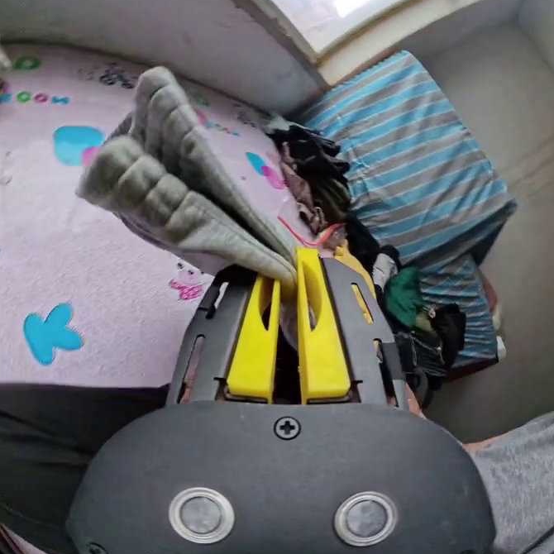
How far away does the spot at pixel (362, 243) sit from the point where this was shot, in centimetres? 141.3 centimetres.
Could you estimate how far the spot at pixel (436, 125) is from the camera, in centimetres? 108.6 centimetres.
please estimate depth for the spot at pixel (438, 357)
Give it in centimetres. 134.0 centimetres.
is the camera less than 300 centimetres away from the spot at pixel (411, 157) Yes.
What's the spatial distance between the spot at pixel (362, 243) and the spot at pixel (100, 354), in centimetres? 142.3 centimetres.
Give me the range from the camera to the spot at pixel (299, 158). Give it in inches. 43.9 inches.
